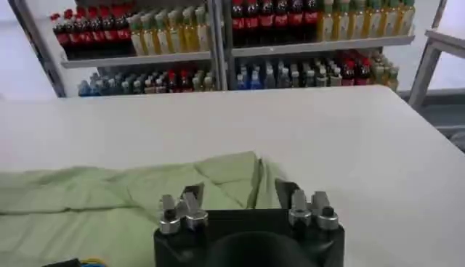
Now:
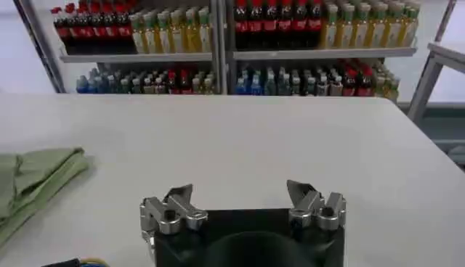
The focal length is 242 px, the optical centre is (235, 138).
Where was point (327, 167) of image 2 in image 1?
[328, 154]
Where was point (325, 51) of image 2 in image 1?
[322, 43]
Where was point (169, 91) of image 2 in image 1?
[169, 91]
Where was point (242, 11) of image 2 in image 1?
[238, 9]
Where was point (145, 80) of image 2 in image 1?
[146, 81]
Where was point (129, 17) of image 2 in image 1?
[127, 19]
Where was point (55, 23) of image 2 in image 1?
[54, 30]
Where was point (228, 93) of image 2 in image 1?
[228, 90]
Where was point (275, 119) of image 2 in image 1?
[275, 111]
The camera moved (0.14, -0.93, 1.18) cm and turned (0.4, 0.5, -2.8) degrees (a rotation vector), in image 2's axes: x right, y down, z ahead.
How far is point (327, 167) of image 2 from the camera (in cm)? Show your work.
Match in image 1: (328, 154)
Lens distortion: small
Corrected for the turn = (328, 154) rotated by (-0.4, -0.5, 2.8) degrees = (325, 160)
Disparity in y = 160 - 167 = -7 px, too small to triangulate
Estimated depth ≈ 37.3 cm
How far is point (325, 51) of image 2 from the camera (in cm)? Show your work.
Match in image 1: (322, 43)
Lens distortion: small
Corrected for the turn = (322, 43) rotated by (-0.4, -0.5, 2.8) degrees = (324, 50)
Disparity in x = 324 - 325 = -1 px, too small to triangulate
Estimated depth ≈ 118.3 cm
